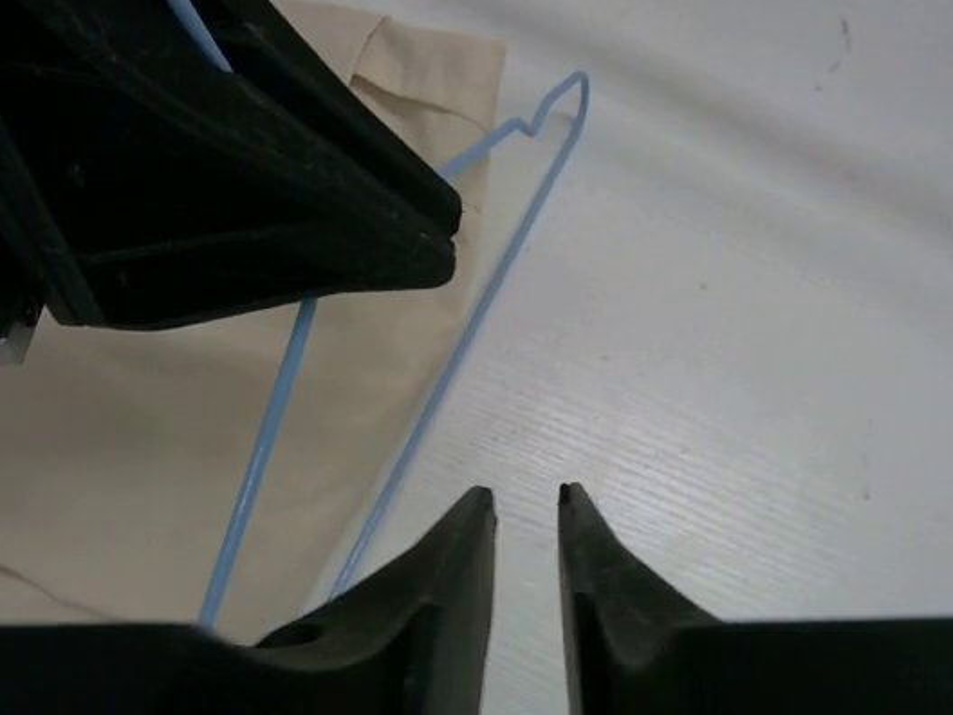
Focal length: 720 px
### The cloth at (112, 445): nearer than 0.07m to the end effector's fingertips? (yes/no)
No.

